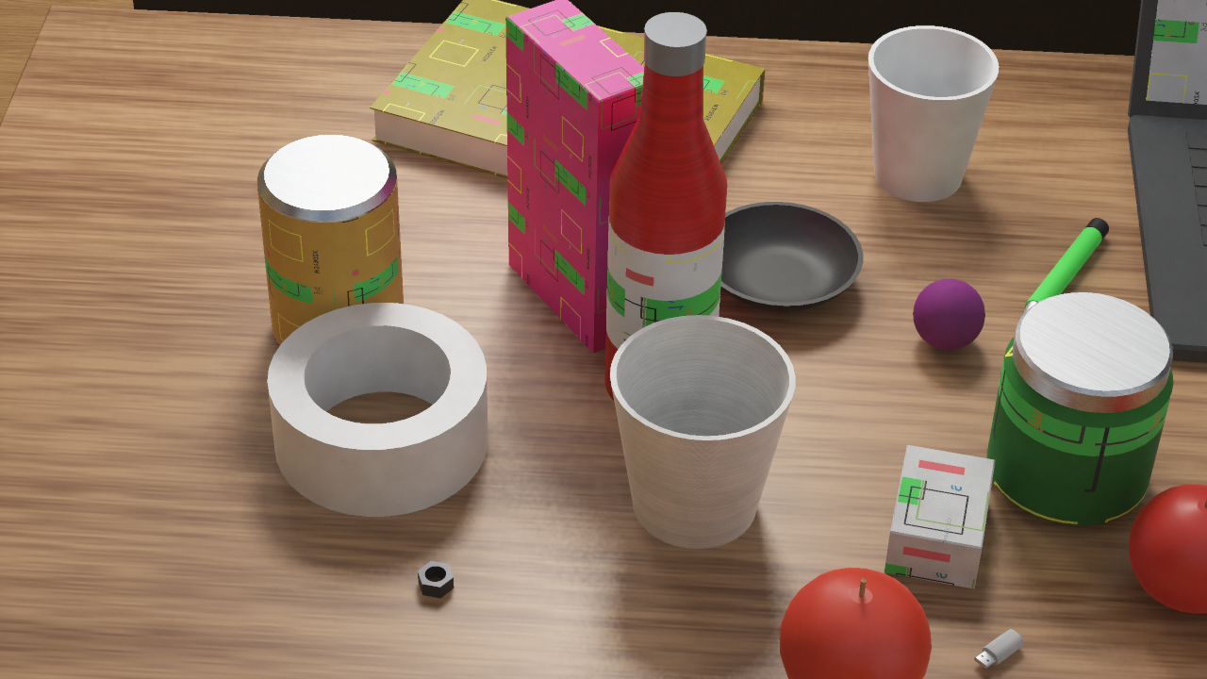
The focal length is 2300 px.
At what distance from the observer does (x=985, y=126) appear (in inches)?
56.90

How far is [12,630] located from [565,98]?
386 mm

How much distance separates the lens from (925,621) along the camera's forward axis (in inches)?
42.11

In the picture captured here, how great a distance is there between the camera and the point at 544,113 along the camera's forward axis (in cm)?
122.2

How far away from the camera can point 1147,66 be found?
4.690 ft

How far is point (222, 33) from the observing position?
150.8 cm

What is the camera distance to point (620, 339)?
1.215m

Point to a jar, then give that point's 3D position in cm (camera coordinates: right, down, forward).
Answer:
(1081,408), at (23.5, 3.4, 113.0)

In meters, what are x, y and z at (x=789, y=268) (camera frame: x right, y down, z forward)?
(0.108, -0.041, 1.331)

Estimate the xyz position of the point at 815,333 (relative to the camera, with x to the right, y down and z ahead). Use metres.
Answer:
(0.119, -0.003, 1.295)

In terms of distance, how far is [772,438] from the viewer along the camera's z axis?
1.126 m

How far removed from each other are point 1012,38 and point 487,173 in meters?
0.557

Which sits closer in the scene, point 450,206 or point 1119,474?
point 1119,474

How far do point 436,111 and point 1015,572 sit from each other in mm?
471

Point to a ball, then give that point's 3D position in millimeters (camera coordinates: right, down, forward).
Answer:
(949, 314), at (189, -14, 1259)

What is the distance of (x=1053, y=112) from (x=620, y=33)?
0.280 meters

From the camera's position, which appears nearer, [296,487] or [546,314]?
[296,487]

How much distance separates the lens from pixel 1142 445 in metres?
1.151

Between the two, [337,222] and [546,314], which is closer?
[337,222]
